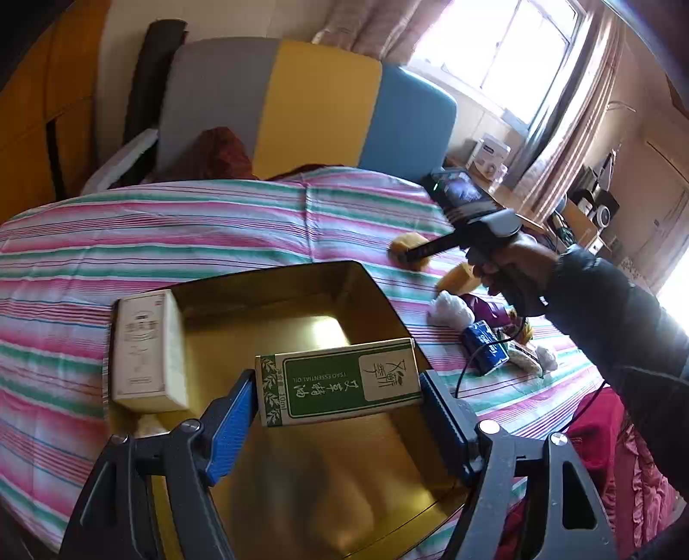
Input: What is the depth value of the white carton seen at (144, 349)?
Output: 17 cm.
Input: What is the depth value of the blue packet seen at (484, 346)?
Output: 33 cm.
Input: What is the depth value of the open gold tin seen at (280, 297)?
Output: 30 cm.
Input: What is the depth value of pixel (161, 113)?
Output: 59 cm.
